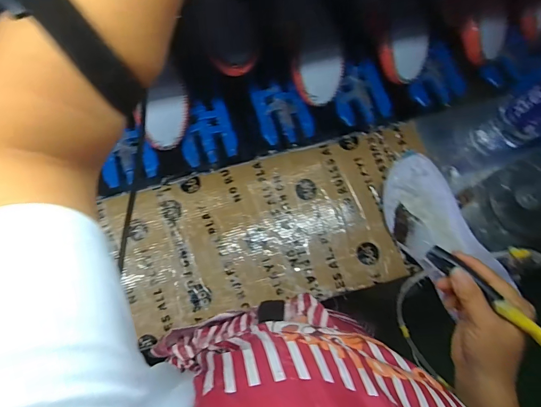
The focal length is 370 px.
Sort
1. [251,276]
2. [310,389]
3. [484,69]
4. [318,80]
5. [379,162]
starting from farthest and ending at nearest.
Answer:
[484,69]
[318,80]
[379,162]
[251,276]
[310,389]

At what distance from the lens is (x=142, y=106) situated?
0.63 metres

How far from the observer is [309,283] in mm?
563

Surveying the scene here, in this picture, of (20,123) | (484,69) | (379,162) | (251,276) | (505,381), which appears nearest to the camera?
(20,123)

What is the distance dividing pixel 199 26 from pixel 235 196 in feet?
0.99

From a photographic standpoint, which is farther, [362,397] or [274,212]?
[274,212]

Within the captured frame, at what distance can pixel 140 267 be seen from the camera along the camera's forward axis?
0.54 meters

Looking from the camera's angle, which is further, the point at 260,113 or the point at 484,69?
the point at 484,69

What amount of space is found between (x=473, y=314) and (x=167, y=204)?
0.42m

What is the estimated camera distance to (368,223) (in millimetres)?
605

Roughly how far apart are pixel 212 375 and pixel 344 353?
10.1 centimetres

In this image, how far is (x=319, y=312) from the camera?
44.8 centimetres

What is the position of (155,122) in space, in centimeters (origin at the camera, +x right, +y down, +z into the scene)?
(-19.6, -13.7, 62.0)

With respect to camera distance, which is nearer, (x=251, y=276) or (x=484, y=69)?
(x=251, y=276)

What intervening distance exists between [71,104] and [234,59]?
42.1 cm

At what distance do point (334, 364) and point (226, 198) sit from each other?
359 millimetres

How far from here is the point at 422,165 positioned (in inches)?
23.53

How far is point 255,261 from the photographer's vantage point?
1.849 feet

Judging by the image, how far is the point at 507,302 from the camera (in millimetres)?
369

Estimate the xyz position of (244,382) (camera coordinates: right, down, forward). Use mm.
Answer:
(-17, 116, 237)

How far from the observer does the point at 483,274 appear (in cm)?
38.7

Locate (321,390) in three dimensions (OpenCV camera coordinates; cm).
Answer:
(3.1, 11.6, 23.3)

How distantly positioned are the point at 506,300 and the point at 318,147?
0.34 meters
